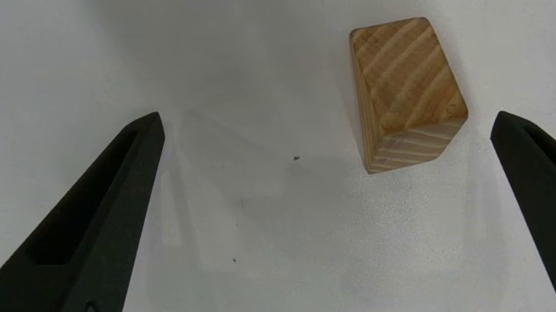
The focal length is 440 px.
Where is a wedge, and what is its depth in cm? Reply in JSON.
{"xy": [408, 92], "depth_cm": 12.3}
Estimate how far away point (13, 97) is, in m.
0.124
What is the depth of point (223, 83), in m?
0.132
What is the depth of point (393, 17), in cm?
13.3
